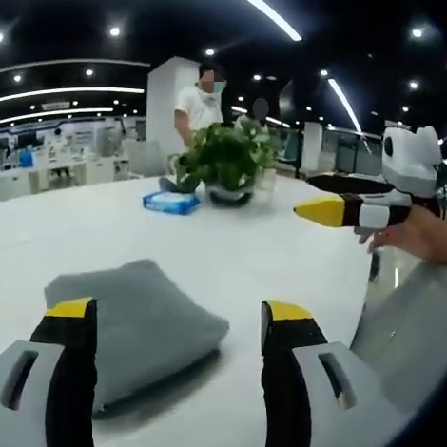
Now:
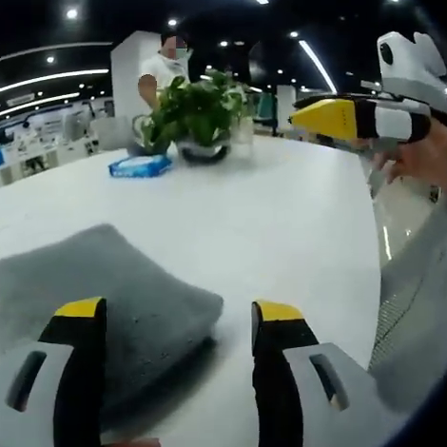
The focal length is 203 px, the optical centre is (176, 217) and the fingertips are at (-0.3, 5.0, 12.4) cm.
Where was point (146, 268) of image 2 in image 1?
[177, 297]
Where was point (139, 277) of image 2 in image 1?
[169, 302]
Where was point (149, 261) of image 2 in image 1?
[181, 292]
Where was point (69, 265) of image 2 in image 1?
[122, 289]
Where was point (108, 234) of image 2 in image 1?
[151, 268]
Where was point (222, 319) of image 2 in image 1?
[227, 337]
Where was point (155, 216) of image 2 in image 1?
[184, 253]
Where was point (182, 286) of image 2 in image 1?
[200, 311]
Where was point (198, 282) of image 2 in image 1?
[215, 310]
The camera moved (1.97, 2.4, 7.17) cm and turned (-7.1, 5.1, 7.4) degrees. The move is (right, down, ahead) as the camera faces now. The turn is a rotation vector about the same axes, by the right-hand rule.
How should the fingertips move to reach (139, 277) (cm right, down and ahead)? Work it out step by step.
In image 1: (169, 302)
Lens distortion: too large to triangulate
Depth by eye ≈ 16.4 cm
Right of the camera ≈ -3.1 cm
Down from the camera ≈ 5.0 cm
Offset = (right, down, depth) - fingertips = (-3.1, 5.0, 16.4) - (-0.3, 5.0, 12.4) = (-2.8, 0.0, 4.0) cm
Between the fingers? no
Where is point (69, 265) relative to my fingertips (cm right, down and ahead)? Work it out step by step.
In image 1: (122, 289)
Lens distortion: too large to triangulate
Depth by eye ≈ 16.5 cm
Right of the camera ≈ -9.9 cm
Down from the camera ≈ 4.5 cm
Offset = (right, down, depth) - fingertips = (-9.9, 4.5, 16.5) - (-0.3, 5.0, 12.4) = (-9.6, -0.5, 4.1) cm
Between the fingers? no
